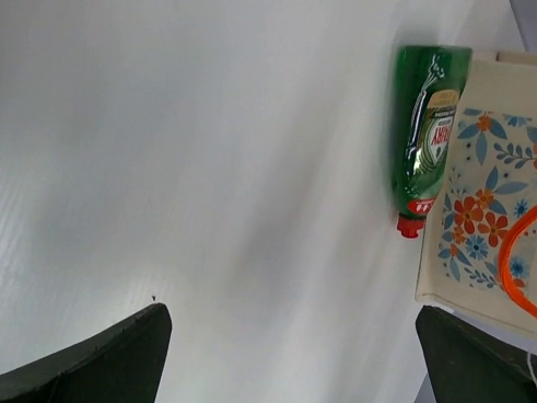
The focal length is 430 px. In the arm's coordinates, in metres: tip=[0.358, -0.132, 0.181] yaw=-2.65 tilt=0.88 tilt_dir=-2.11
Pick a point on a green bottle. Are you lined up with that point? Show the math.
Green bottle: at (433, 72)
Going straight down, the gripper lands at: (93, 202)
Gap right in the picture ≈ 0.307 m
Gap up in the picture ≈ 0.067 m
Picture right, in the arm's axes = (cos(yaw), sin(yaw)) = (cos(-2.65), sin(-2.65)) = (-0.882, -0.472)
Picture up, in the arm's axes = (-sin(yaw), cos(yaw)) = (0.472, -0.882)
Move = gap right × picture right + gap up × picture up = 0.307 × (-0.882, -0.472) + 0.067 × (0.472, -0.882) = (-0.239, -0.204) m
New position = tip + move = (0.358, -0.132) + (-0.239, -0.204) = (0.119, -0.336) m
Length of the move = √((-0.239)² + (-0.204)²) = 0.314 m
Lined up (within 0.02 m)? 0.314 ≥ 0.02, so no
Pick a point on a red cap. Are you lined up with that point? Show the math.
Red cap: at (408, 226)
Going straight down, the gripper lands at: (93, 202)
Gap right in the picture ≈ 0.329 m
Gap up in the picture ≈ -0.098 m
Picture right, in the arm's axes = (cos(yaw), sin(yaw)) = (cos(-2.65), sin(-2.65)) = (-0.882, -0.472)
Picture up, in the arm's axes = (-sin(yaw), cos(yaw)) = (0.472, -0.882)
Move = gap right × picture right + gap up × picture up = 0.329 × (-0.882, -0.472) + (-0.098) × (0.472, -0.882) = (-0.336, -0.069) m
New position = tip + move = (0.358, -0.132) + (-0.336, -0.069) = (0.022, -0.201) m
Length of the move = √((-0.336)² + (-0.069)²) = 0.343 m
Lined up (within 0.02 m)? 0.343 ≥ 0.02, so no
